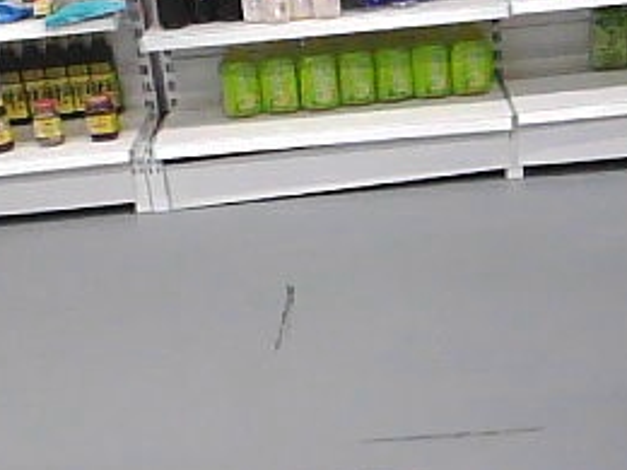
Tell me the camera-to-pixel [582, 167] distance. The depth is 2.93 meters.
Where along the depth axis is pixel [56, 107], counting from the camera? Roughly 3.08 meters.
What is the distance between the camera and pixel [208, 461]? I'd say 1.86 meters.
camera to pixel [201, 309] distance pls Around 2.40 meters.
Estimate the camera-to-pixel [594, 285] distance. Roughly 2.31 meters.
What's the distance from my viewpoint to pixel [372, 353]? About 2.14 meters.
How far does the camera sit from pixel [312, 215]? Its depth is about 2.81 meters.
